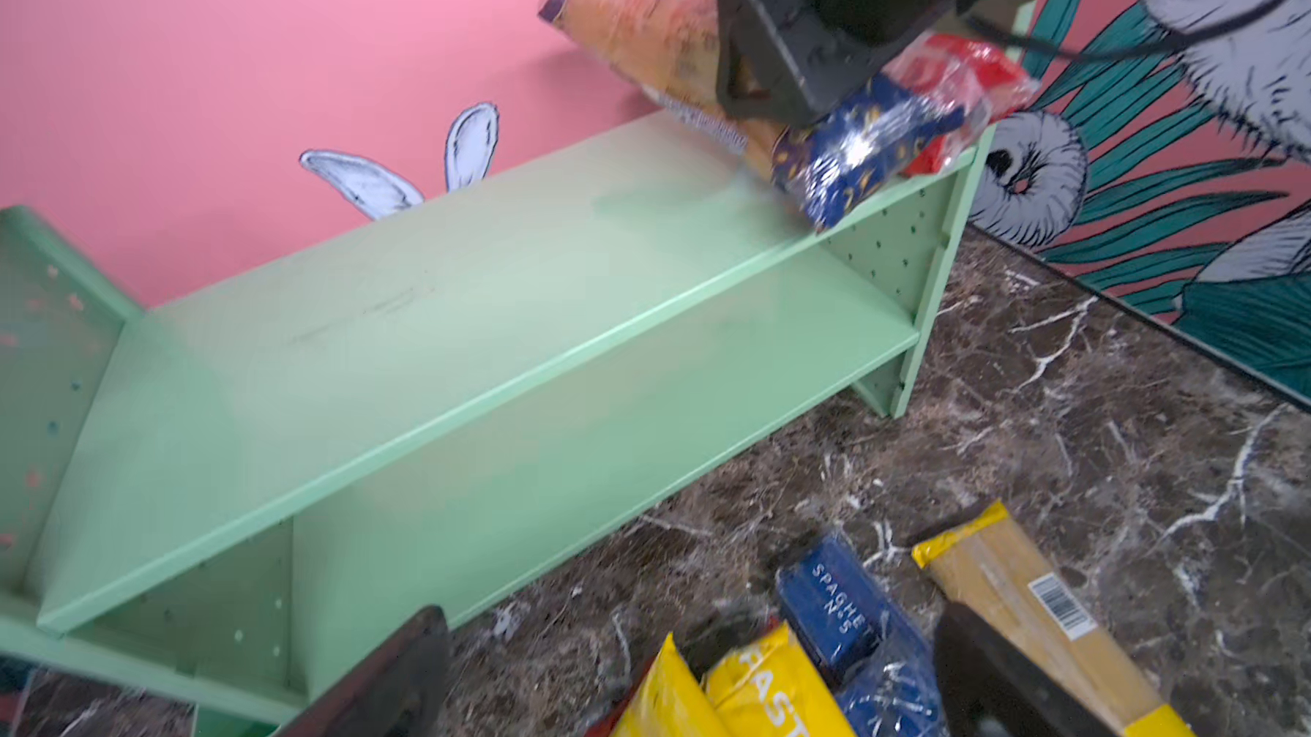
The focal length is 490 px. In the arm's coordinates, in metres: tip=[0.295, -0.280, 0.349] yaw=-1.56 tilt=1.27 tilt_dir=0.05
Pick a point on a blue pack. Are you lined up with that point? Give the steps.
Blue pack: at (837, 609)
Spot straight below the gripper: below the picture
Gap right in the picture ≈ 0.076 m
Gap up in the picture ≈ 0.104 m
Picture right, in the arm's axes = (cos(yaw), sin(yaw)) = (cos(-1.56), sin(-1.56)) = (0.011, -1.000)
Picture up, in the arm's axes = (-sin(yaw), cos(yaw)) = (1.000, 0.011)
Move = gap right × picture right + gap up × picture up = 0.076 × (0.011, -1.000) + 0.104 × (1.000, 0.011) = (0.105, -0.075) m
New position = tip + move = (0.295, -0.280) + (0.105, -0.075) = (0.400, -0.355) m
Distance to move = √(0.105² + (-0.075)²) = 0.129 m
Lined up (within 0.02 m)? 0.129 ≥ 0.02, so no
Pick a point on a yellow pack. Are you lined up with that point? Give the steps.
Yellow pack: at (768, 694)
Spot straight below the gripper: below the picture
Gap right in the picture ≈ 0.020 m
Gap up in the picture ≈ 0.049 m
Picture right, in the arm's axes = (cos(yaw), sin(yaw)) = (cos(-1.56), sin(-1.56)) = (0.011, -1.000)
Picture up, in the arm's axes = (-sin(yaw), cos(yaw)) = (1.000, 0.011)
Move = gap right × picture right + gap up × picture up = 0.020 × (0.011, -1.000) + 0.049 × (1.000, 0.011) = (0.049, -0.019) m
New position = tip + move = (0.295, -0.280) + (0.049, -0.019) = (0.344, -0.299) m
Distance to move = √(0.049² + (-0.019)²) = 0.053 m
Lined up (within 0.02 m)? 0.053 ≥ 0.02, so no
